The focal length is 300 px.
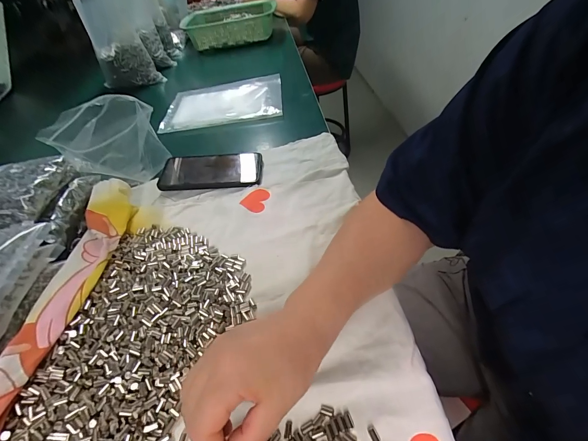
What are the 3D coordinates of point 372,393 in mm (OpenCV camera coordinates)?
(67, 149, 260)

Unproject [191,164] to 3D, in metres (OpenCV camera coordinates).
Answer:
(-0.173, -0.094, 0.510)

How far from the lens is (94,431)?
24.9 cm

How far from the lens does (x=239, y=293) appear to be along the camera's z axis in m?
0.342

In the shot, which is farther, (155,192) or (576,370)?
(155,192)

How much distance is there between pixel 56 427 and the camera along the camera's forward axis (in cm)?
25.1

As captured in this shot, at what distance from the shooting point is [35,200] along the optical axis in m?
0.369

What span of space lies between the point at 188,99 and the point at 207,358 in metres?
0.650

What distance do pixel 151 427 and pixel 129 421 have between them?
0.019m

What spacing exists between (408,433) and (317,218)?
24.8cm

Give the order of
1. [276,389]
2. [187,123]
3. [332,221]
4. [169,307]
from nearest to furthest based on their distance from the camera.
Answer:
[276,389], [169,307], [332,221], [187,123]

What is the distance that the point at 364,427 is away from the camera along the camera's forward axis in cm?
24.6

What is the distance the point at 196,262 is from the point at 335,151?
0.966 feet

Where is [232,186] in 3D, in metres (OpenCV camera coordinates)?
(-0.096, -0.054, 0.476)

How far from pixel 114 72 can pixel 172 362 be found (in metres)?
0.793

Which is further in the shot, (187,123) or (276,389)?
(187,123)

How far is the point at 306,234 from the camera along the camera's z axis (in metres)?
0.391

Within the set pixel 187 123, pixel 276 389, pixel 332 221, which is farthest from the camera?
pixel 187 123

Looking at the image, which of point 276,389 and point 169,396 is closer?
point 276,389

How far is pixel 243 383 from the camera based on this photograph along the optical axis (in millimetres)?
189

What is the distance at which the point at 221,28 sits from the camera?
89.0 centimetres

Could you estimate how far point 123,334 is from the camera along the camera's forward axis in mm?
302

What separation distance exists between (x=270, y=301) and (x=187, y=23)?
40.12 inches
